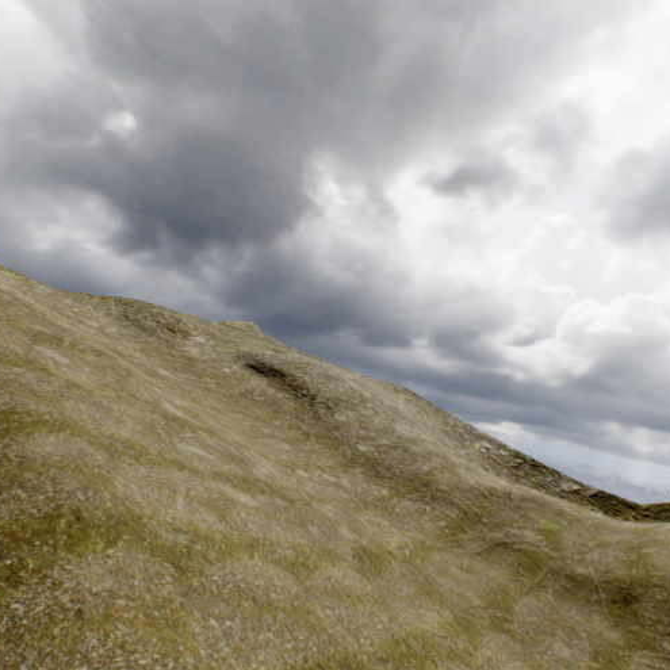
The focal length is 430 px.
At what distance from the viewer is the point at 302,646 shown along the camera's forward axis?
22.9ft

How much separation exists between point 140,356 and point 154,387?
11.7 m

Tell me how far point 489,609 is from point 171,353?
25.1m

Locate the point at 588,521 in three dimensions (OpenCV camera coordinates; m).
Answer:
(11.61, 8.70, 19.61)

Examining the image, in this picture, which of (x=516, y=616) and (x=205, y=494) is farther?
(x=516, y=616)

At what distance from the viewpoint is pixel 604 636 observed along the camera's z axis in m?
12.5

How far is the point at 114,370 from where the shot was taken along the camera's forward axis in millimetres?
14332

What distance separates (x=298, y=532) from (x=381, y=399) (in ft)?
81.8

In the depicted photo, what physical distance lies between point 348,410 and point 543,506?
1281cm

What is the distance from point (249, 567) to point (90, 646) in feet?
12.2

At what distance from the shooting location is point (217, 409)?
72.6 feet

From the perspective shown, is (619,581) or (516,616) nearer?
(516,616)

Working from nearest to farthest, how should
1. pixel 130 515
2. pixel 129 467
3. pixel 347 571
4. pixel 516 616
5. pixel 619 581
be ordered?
pixel 130 515
pixel 129 467
pixel 347 571
pixel 516 616
pixel 619 581

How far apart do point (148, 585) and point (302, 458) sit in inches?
562

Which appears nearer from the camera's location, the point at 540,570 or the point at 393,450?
the point at 540,570

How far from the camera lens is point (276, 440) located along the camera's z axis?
70.0 feet

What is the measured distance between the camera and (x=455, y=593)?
12.9 m

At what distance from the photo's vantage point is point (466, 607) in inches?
485

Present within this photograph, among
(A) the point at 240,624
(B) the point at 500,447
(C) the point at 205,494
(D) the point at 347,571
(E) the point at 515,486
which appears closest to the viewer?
(A) the point at 240,624

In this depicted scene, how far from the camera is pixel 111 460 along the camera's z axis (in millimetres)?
8684

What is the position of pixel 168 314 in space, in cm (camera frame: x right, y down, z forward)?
(-1583, -167, 4099)

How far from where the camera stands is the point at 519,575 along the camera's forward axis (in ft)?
50.5

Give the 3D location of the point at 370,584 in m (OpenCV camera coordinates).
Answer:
(0.91, 6.61, 11.03)
